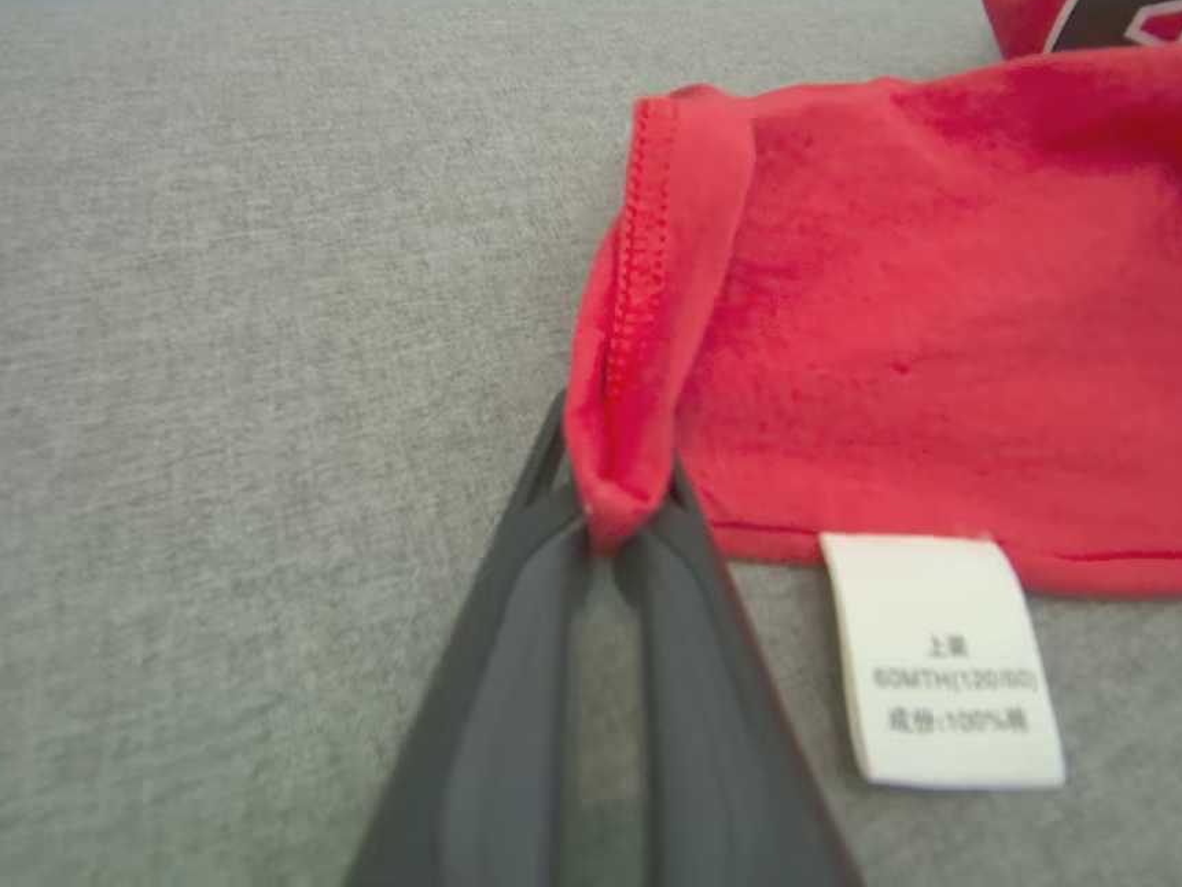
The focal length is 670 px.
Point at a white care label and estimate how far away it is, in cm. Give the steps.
Pixel: (947, 662)
Endpoints: (927, 537), (962, 790)
Size in pixels = √((962 - 927)² + (790 - 537)²) = 255 px
Physical size ≈ 3.2 cm
Distance from the camera = focal length · physical size / size in pixels = 670 · 3.2 / 255 = 8.4 cm
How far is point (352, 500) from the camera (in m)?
0.096
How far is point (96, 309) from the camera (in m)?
0.113
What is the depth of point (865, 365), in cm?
11.1
